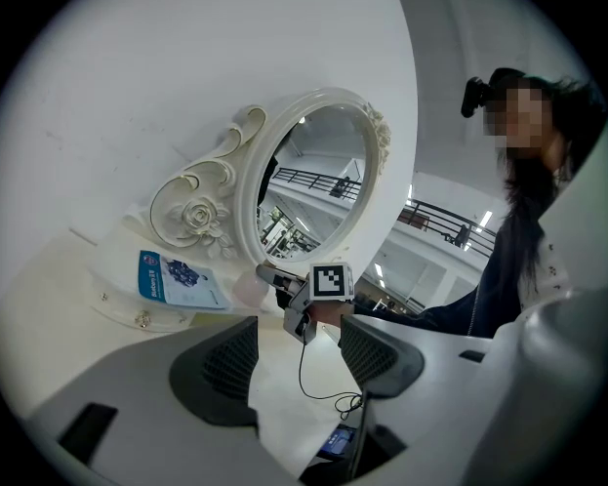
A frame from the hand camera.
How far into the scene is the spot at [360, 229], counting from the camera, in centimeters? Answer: 67.5 centimeters.
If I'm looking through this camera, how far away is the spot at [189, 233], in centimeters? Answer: 23.9 centimeters.
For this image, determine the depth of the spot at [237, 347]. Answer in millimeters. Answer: 66 millimeters.
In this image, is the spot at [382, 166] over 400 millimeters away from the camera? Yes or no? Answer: Yes.
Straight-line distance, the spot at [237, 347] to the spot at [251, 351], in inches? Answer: 0.7 inches.
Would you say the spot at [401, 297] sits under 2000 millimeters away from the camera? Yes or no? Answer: No.
